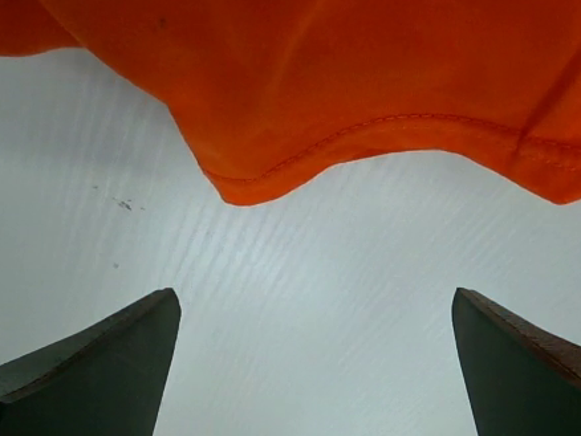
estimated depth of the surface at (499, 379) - 0.11 meters
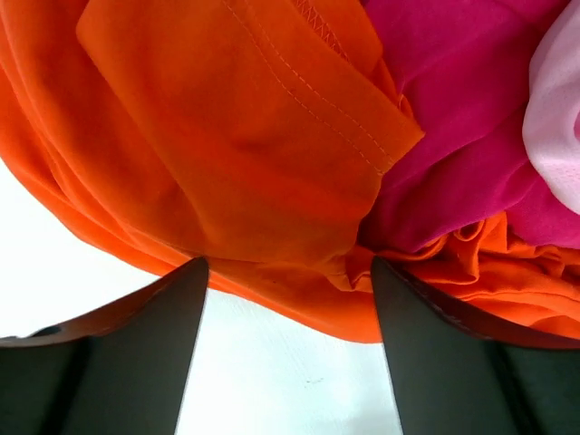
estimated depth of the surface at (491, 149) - 0.13 meters
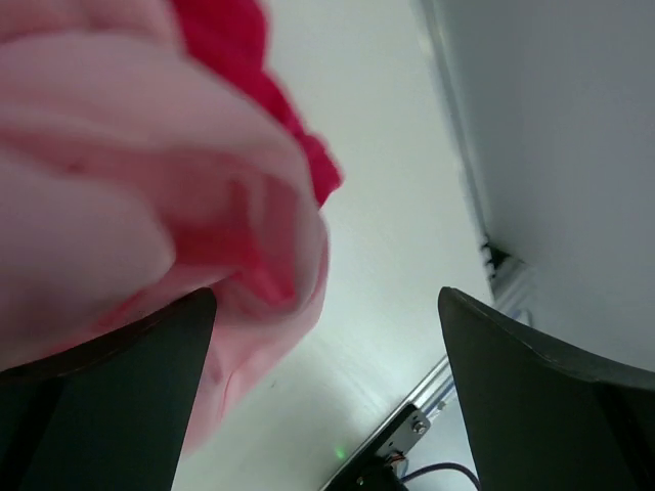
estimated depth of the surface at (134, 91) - 0.11 meters
